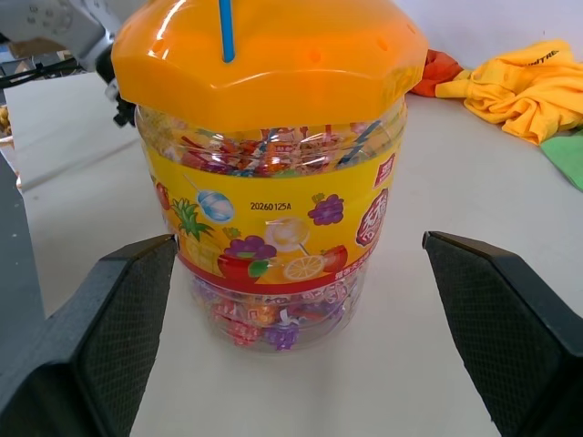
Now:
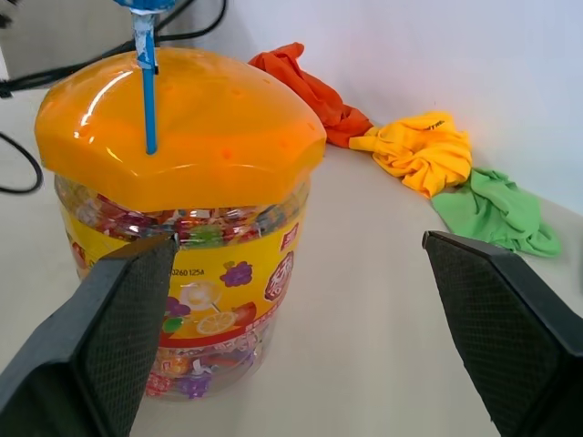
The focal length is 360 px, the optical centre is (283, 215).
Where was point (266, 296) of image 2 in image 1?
[358, 240]
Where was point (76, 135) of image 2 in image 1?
[150, 53]
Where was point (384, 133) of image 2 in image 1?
[479, 74]
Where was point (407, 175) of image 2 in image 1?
[509, 120]
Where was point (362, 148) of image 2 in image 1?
[451, 95]
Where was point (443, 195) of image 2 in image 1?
[556, 139]
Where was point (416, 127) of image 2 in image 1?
[520, 62]
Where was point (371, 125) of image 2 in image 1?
[461, 68]
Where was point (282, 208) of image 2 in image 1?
[378, 132]
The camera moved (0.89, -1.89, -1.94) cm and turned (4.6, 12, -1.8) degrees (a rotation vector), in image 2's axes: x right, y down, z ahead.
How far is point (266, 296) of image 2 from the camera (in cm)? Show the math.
Match in image 1: (358, 240)
Lens distortion: small
With the camera's turn undone = (358, 240) rotated by (-4.6, -12, 1.8) degrees = (281, 270)
Parallax in y = 270 - 296 = -26 px
Pixels from centre = 270 - 215 = 55 px
Depth = (focal length * move down - pixels from centre * move ahead) / parallax = (360 * (-1.89) - 55 * (-1.94)) / (-26) = (-680.4 - (-106.7)) / (-26) = -573.7 / (-26) = 22.1 cm
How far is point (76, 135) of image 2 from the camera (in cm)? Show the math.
Match in image 1: (150, 53)
Lens distortion: small
With the camera's turn undone = (150, 53) rotated by (-4.6, -12, 1.8) degrees = (68, 66)
Parallax in y = 66 - 135 = -69 px
Pixels from centre = 66 - 215 = -149 px
Depth = (focal length * move down - pixels from centre * move ahead) / parallax = (360 * (-1.89) - (-149) * (-1.94)) / (-69) = (-680.4 - 289.06) / (-69) = -969.46 / (-69) = 14.1 cm
